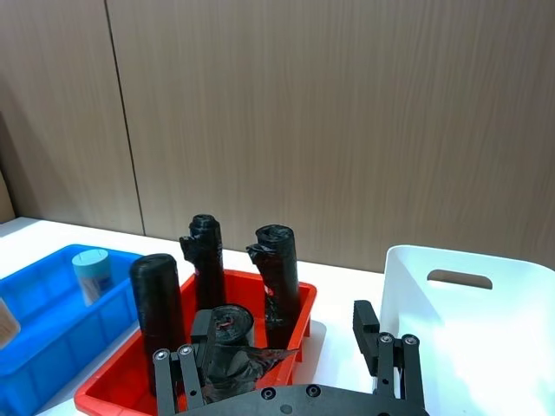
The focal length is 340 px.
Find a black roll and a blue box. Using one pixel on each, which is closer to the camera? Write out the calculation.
Black roll: pixel (154, 282), depth ~ 32.2 cm
Blue box: pixel (64, 333), depth ~ 37.4 cm
Depths: 32.2 < 37.4
Answer: black roll
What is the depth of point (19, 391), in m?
0.336
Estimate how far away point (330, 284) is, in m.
0.586
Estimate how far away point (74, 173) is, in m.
0.763
